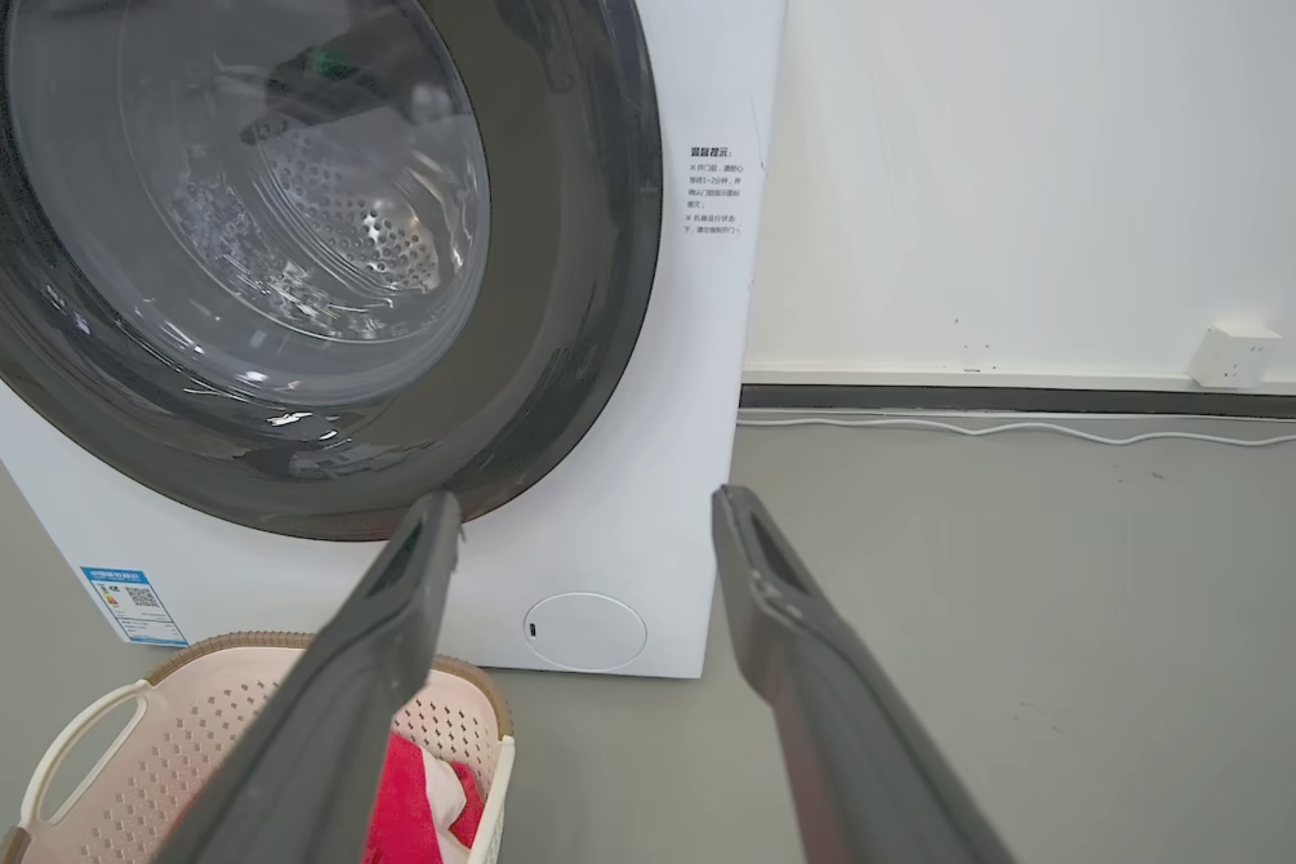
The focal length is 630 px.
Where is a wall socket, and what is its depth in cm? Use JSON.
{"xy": [1238, 346], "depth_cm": 93.2}
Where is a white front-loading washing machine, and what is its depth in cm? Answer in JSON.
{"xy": [310, 188], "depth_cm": 40.9}
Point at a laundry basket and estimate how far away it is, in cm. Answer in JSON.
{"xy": [200, 698], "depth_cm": 52.1}
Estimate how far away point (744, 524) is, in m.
0.098
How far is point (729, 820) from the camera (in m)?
0.514
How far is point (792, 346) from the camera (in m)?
1.032
